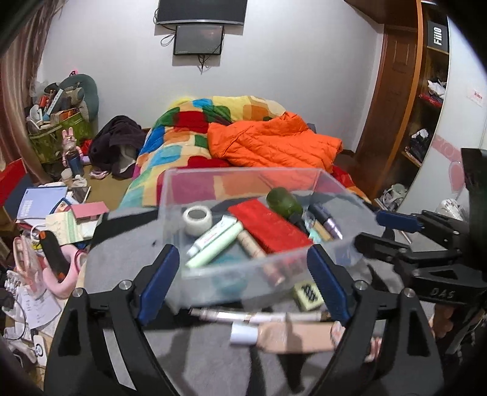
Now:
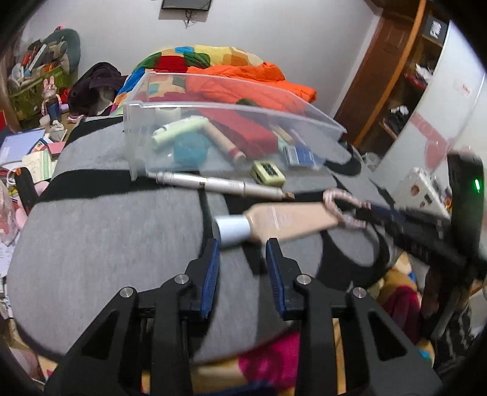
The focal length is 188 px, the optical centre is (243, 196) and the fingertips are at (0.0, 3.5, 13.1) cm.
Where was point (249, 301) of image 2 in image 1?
out of view
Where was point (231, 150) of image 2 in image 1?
[270, 275]
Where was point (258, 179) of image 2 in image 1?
[298, 302]
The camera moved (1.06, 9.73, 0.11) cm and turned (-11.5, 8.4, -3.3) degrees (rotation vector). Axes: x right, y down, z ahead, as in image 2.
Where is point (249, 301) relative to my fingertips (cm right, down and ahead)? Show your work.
Match in image 1: out of view, so can't triangulate
Estimated depth ≈ 11.1 cm
Right of the camera ≈ 0.4 cm
Down from the camera ≈ 6.9 cm
From the fingertips = (right, down, depth) − fingertips = (0.4, 6.9, 11.1) − (0.0, 3.5, 13.1) = (0.4, 3.4, -2.0) cm
Is that point where the fingertips would close? no
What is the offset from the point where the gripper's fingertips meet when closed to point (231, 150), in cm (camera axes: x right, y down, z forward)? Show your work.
Match in image 1: (270, 275)
Lens distortion: too large to triangulate
Estimated depth ≈ 18.5 cm
Right of the camera ≈ -1.3 cm
Down from the camera ≈ -4.7 cm
From the fingertips = (right, down, depth) − fingertips = (-1.3, -4.7, 18.5) − (0.0, 3.5, 13.1) = (-1.3, -8.2, 5.4) cm
Is that point where the fingertips would close? no
